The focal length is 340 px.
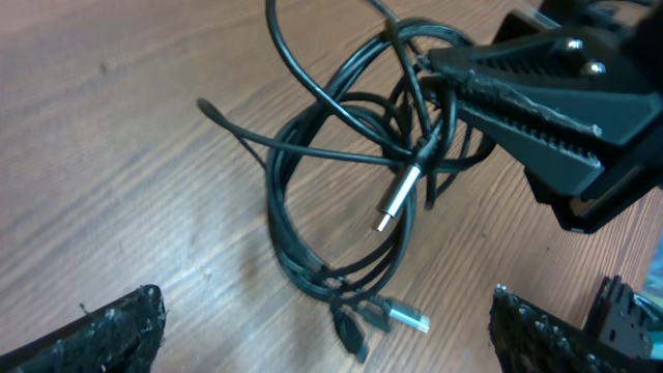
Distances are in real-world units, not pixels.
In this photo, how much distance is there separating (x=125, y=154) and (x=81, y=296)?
13.1 cm

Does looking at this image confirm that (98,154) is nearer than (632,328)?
Yes

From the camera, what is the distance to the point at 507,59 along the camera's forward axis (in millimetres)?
144

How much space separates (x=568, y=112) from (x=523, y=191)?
40.5 centimetres

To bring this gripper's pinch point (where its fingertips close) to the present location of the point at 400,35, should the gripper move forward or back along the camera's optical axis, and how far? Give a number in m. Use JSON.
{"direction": "forward", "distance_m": 0.060}

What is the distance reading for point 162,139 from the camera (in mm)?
340

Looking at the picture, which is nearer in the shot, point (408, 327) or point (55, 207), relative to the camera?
point (55, 207)

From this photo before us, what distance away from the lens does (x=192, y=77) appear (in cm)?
37.6

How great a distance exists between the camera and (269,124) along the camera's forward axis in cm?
38.6

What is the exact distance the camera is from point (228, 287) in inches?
12.18

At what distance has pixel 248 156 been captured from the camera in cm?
36.3

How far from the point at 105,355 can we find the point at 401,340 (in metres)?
0.321

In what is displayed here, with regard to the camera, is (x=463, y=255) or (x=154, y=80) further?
(x=463, y=255)

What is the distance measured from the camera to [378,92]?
46.0 cm

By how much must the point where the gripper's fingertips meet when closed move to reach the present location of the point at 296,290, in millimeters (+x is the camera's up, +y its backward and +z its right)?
(-67, -233, -34)

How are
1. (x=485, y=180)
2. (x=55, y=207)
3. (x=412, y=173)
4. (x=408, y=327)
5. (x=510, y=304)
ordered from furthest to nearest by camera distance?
(x=485, y=180), (x=408, y=327), (x=55, y=207), (x=412, y=173), (x=510, y=304)

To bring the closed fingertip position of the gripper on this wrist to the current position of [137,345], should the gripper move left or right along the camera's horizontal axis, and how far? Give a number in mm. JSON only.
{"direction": "left", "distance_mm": 47}

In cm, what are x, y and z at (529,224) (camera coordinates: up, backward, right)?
(-5.2, -46.2, 27.3)

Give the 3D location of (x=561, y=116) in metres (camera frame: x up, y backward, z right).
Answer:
(0.027, -0.126, 0.087)

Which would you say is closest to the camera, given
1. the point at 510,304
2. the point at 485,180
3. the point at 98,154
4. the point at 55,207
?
the point at 510,304

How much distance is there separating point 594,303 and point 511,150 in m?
0.442

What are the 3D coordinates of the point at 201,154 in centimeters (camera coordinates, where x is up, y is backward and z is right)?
(3.3, -34.7, -13.5)

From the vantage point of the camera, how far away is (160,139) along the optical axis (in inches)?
13.34

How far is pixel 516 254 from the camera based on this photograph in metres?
0.435

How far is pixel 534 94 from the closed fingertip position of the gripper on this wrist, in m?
0.107

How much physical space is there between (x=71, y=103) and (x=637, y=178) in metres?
0.430

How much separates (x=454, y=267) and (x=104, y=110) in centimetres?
41.4
